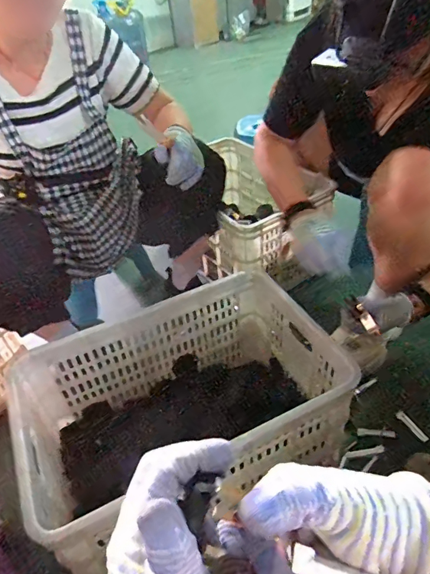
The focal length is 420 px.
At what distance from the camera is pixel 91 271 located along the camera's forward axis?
3.582 ft

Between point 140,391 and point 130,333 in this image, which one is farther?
point 140,391

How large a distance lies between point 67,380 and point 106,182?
48.7 centimetres

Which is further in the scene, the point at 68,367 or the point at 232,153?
the point at 232,153

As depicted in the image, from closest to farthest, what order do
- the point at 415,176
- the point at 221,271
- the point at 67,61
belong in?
1. the point at 415,176
2. the point at 67,61
3. the point at 221,271

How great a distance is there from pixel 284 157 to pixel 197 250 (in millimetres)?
384

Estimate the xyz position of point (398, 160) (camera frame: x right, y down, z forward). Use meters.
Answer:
(0.354, -0.244, 0.802)

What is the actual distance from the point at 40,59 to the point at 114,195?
1.030 ft

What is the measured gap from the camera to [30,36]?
0.85 meters

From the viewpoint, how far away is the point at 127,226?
107.5 centimetres

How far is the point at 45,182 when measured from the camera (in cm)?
98.1

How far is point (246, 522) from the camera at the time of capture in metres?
0.21

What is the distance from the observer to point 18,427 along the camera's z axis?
25.87 inches

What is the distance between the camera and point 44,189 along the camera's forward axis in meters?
0.98

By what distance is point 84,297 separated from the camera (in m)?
1.13

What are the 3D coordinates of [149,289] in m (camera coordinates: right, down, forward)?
(-0.213, 0.007, 1.361)

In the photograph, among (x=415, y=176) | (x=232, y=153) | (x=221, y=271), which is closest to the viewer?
(x=415, y=176)

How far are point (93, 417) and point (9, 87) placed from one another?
2.360 ft

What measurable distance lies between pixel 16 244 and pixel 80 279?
189 mm

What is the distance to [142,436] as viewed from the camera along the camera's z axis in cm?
95.6

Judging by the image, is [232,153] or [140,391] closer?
[140,391]

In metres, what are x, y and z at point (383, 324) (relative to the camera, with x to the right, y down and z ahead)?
(0.369, 0.083, 0.907)

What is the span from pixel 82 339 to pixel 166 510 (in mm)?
660
